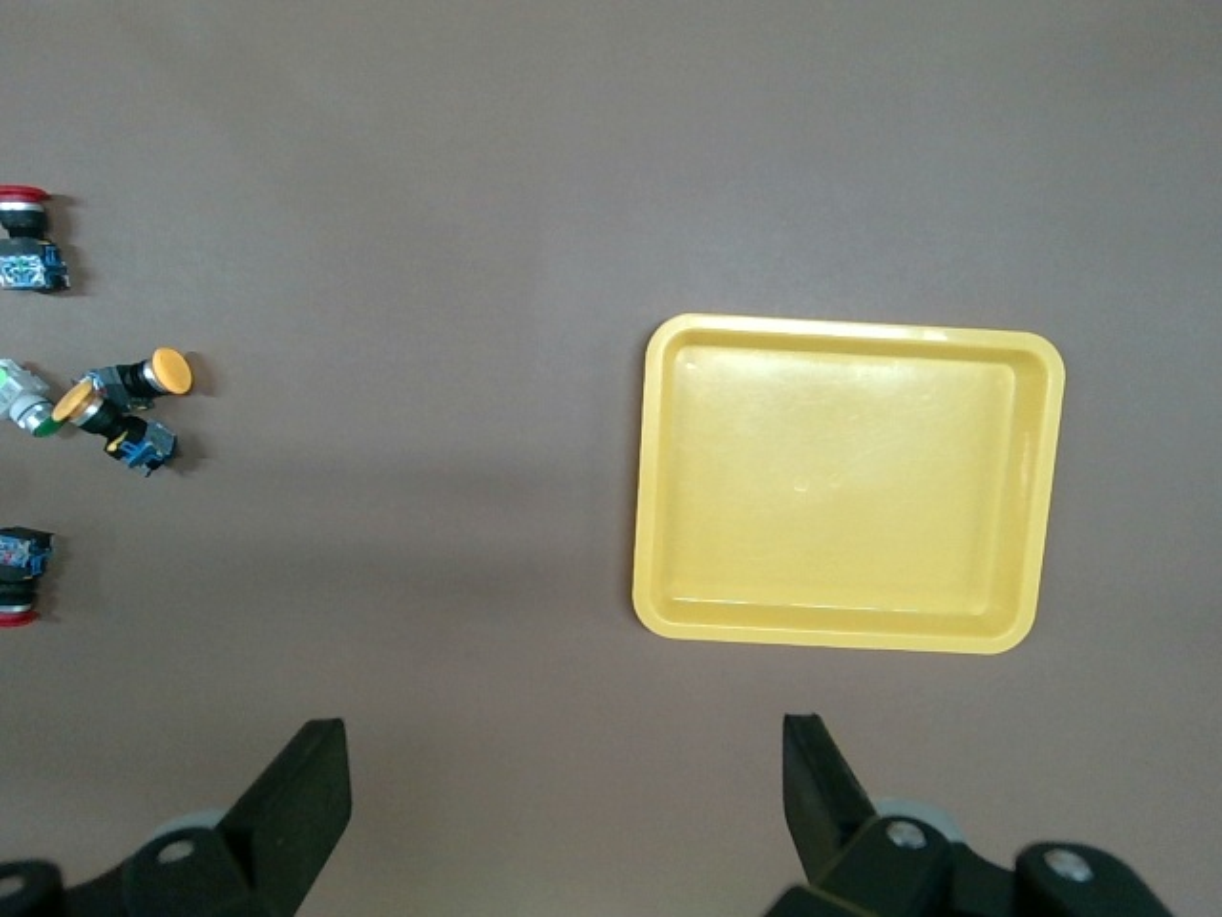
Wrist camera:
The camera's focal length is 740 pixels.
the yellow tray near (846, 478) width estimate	330 mm
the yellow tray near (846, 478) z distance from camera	617 mm
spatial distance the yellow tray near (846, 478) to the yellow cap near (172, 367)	556 mm
